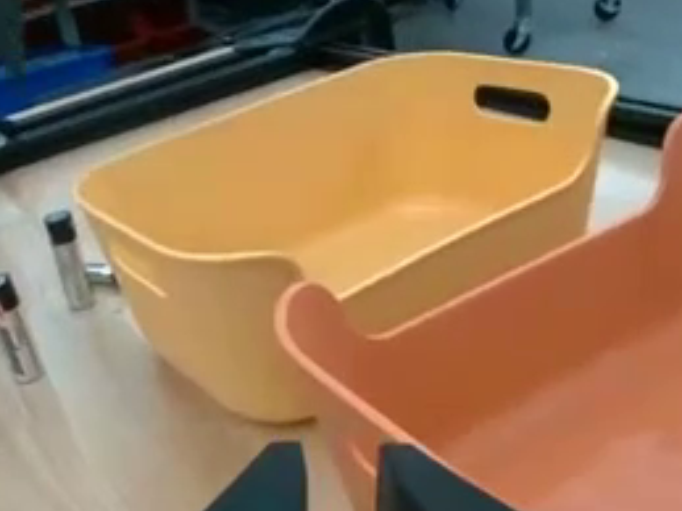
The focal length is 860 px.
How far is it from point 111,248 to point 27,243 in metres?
0.215

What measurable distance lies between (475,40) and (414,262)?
356.9cm

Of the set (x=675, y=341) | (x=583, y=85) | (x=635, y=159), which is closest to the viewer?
(x=675, y=341)

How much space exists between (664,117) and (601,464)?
261mm

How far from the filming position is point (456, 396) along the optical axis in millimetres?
277

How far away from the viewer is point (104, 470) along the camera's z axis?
302 millimetres

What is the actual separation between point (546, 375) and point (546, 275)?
0.035 m

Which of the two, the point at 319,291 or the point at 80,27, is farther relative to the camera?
the point at 80,27

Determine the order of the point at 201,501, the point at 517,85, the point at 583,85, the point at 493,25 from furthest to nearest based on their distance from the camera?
the point at 493,25, the point at 517,85, the point at 583,85, the point at 201,501

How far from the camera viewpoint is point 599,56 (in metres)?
3.507

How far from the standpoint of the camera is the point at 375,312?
0.299 metres

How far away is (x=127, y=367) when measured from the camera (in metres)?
0.366

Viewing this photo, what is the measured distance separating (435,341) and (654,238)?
0.099m

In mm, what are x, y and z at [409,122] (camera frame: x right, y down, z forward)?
(33, -66, 444)

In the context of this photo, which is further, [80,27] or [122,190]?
[80,27]

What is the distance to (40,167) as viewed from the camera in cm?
65.2

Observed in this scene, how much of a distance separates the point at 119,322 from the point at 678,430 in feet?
0.816

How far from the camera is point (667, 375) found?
11.86 inches

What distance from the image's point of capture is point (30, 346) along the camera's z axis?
0.365 m

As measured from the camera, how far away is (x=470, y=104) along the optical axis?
16.66 inches

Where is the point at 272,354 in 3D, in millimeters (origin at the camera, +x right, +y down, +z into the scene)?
(-24, 33, 285)

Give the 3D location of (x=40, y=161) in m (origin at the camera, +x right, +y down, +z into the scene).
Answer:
(-0.237, -0.073, 0.659)

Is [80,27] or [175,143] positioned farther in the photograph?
[80,27]
